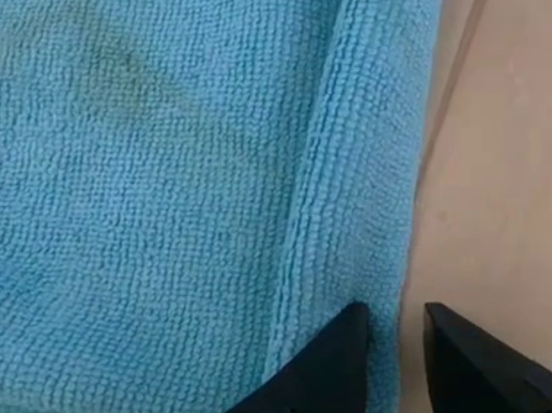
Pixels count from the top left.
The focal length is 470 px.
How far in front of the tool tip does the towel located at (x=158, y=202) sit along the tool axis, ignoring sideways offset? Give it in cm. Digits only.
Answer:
1.1
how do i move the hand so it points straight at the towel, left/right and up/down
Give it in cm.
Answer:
5.4 left, 2.7 up
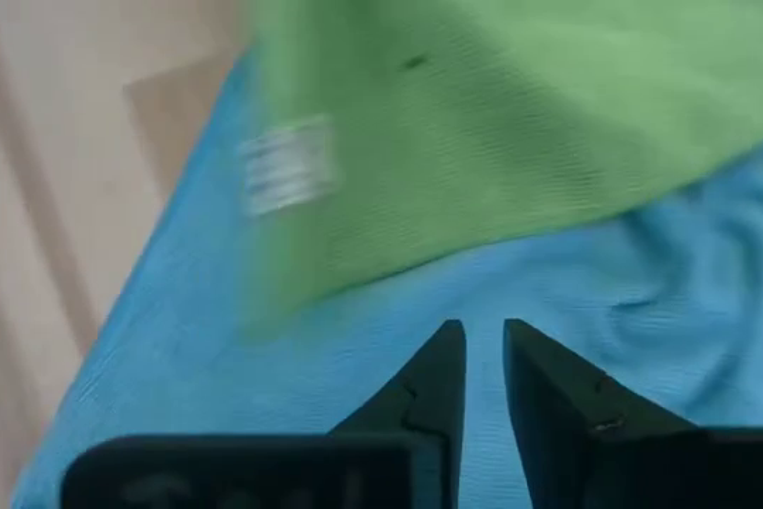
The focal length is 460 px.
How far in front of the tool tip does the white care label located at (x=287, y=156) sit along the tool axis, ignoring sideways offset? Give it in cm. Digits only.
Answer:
7.4
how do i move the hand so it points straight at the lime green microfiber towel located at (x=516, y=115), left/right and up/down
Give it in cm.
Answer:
2.0 right, 4.5 up
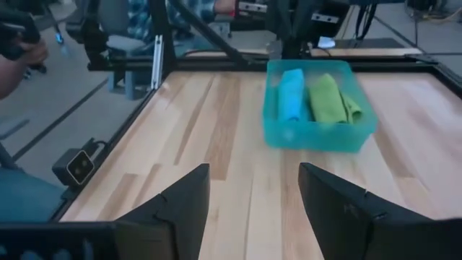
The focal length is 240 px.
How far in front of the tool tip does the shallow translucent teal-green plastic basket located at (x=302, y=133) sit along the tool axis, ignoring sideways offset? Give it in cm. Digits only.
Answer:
27.5
